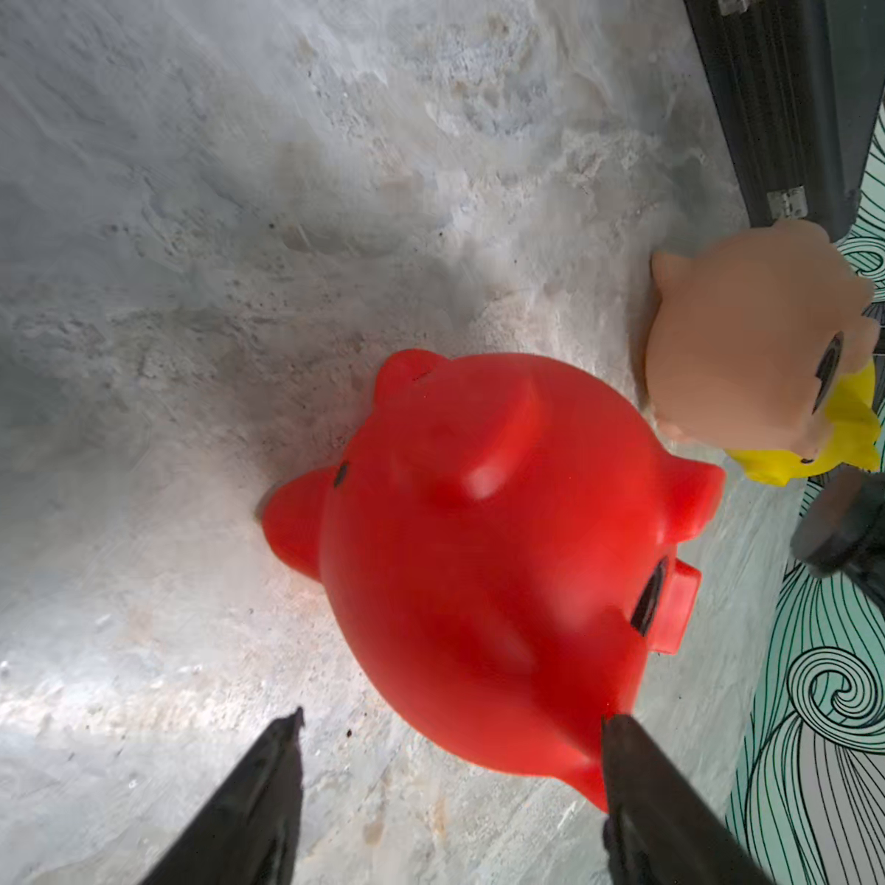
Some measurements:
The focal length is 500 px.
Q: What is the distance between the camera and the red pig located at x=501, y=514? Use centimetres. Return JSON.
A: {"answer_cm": 10.4}
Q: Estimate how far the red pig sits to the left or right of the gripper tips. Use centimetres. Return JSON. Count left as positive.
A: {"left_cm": -1.1}
